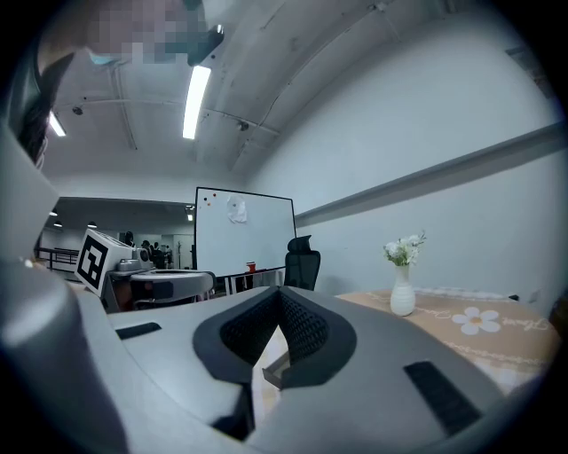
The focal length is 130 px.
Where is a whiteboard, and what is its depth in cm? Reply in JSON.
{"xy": [225, 245], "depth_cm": 124.9}
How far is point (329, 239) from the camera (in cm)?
152.3
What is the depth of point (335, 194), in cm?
131.2
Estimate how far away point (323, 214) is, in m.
1.60
